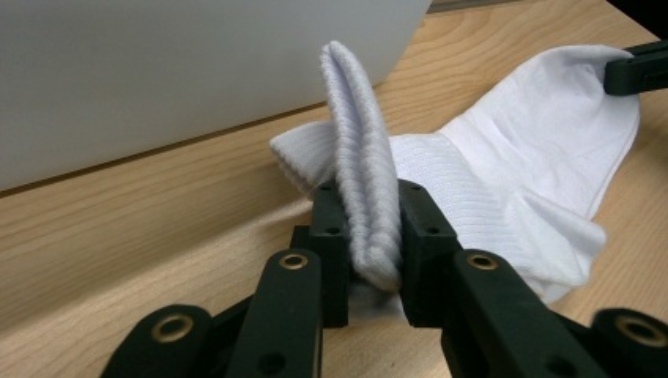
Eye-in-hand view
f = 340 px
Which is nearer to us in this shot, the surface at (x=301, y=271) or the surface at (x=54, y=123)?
the surface at (x=301, y=271)
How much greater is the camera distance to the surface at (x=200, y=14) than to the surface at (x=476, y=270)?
0.076 m
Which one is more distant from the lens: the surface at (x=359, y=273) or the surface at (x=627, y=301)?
the surface at (x=627, y=301)
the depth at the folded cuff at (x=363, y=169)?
0.098 m
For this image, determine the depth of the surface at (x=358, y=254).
0.085 m
